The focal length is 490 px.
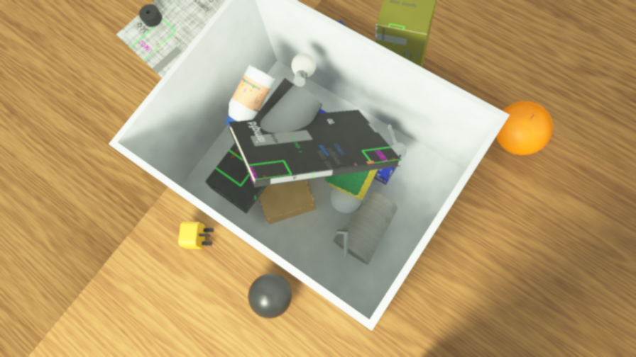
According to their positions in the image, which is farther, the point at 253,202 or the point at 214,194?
the point at 214,194

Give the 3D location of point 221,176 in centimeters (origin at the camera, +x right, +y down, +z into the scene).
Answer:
(-13.9, -0.4, 70.1)

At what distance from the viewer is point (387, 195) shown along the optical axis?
2.590 feet

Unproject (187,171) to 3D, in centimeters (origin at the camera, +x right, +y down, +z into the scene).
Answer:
(-22.1, -1.1, 82.5)

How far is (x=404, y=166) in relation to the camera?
80.1 cm

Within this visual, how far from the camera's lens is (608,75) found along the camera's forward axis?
1464 mm

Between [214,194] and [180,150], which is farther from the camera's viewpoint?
[214,194]

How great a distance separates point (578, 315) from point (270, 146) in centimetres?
51.4

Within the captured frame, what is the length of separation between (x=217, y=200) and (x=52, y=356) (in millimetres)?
358

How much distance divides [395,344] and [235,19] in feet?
1.752

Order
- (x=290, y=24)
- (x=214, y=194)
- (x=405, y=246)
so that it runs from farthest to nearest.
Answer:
1. (x=214, y=194)
2. (x=405, y=246)
3. (x=290, y=24)

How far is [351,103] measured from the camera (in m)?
0.840

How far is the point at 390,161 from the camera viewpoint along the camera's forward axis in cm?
62.7

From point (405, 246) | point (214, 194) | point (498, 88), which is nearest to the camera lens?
point (405, 246)

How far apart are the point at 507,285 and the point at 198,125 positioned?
0.538m

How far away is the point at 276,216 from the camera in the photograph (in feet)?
2.502

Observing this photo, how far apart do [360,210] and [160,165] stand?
312 mm

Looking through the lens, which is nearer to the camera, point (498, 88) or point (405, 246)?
point (405, 246)

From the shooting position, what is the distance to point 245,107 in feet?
2.309

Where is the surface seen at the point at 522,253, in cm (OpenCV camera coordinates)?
(31.5, 11.6, 74.7)

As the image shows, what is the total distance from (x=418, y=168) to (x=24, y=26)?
1626mm

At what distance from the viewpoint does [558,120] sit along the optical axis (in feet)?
4.724

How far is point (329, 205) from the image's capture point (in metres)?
0.795
